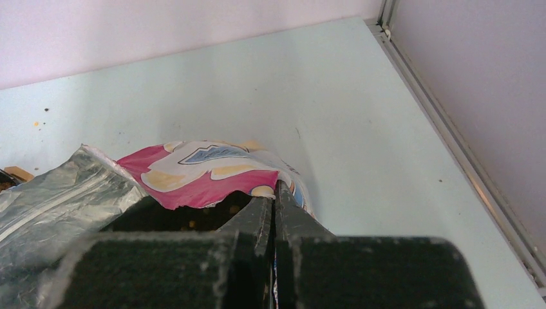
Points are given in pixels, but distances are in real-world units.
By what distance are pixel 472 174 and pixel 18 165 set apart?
2.836ft

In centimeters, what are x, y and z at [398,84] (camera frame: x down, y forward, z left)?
(-15.0, 57.9, -25.8)

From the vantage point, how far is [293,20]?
27.13 inches

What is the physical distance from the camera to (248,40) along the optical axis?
27.24 inches

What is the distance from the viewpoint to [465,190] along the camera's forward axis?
44.9cm

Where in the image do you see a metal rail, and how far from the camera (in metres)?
[451,141], 0.523 metres

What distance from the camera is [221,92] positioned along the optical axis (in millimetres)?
608

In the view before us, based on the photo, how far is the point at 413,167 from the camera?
477 mm

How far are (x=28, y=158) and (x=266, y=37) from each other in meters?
0.583

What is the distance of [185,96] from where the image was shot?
61.0 cm

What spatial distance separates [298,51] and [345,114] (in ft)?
0.703

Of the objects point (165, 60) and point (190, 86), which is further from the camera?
point (165, 60)

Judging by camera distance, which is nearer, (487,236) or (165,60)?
(487,236)

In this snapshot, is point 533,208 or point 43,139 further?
point 43,139

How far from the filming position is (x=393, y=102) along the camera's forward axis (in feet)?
1.824

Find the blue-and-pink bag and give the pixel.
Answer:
(212, 168)

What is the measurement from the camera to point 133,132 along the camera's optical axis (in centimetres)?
56.8

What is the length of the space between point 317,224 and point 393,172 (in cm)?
43.0

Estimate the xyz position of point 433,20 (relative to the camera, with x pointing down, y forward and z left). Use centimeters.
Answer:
(-27.8, 56.4, -32.6)
